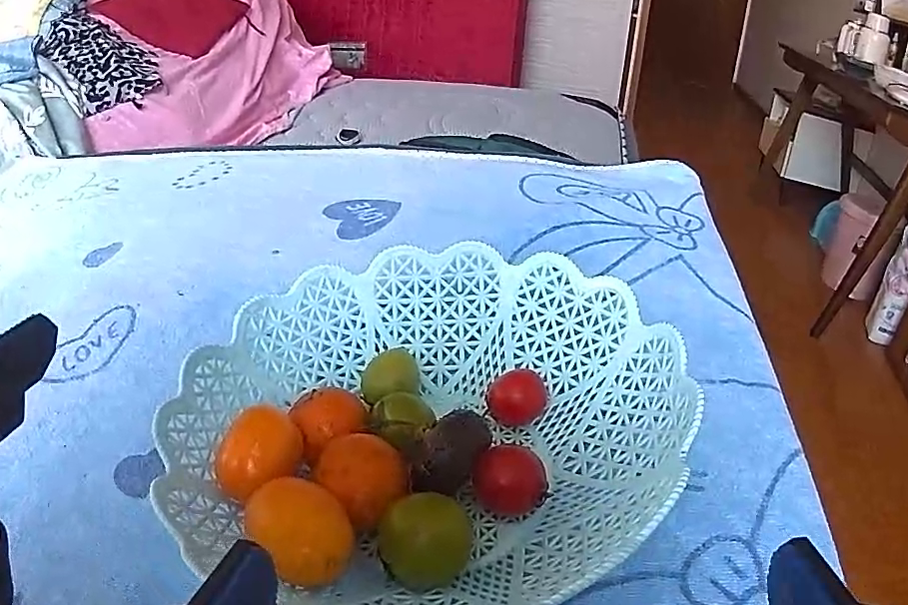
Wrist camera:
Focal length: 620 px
If the robot picked up the white basket at (614, 434), which way would it have to carry it in the image to reach the green fruit at (426, 533), down or up?
down
The white basket at (614, 434) stays put; if you carried the green fruit at (426, 533) there, would you move it right or left across the image?
right
To move the white basket at (614, 434) onto the spot where the red tomato at (509, 475) is, which way and how far in camera left/right, up/down and forward/back? Use centimetres. Count right and up and forward as positive.
(-4.4, -1.3, -2.4)
Quick one: the green fruit at (426, 533) narrower than 1 cm? Yes or no?
No
